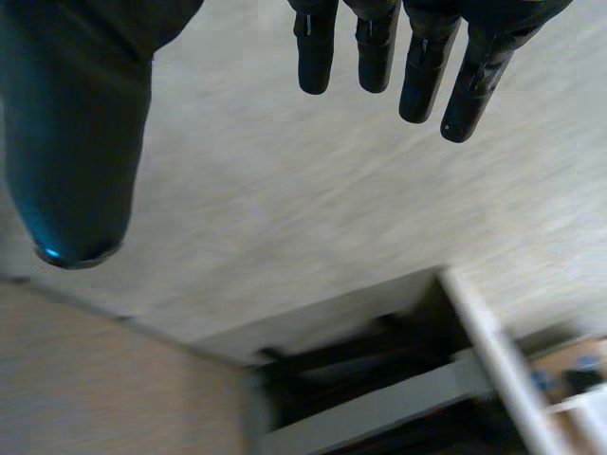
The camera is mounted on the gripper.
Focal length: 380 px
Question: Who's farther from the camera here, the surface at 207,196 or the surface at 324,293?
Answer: surface at 324,293

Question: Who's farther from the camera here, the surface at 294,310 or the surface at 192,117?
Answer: surface at 294,310

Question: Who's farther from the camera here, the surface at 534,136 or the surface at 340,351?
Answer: surface at 340,351

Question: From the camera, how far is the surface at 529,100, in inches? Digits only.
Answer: 27.3

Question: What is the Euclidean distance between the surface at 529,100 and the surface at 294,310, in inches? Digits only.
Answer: 30.4

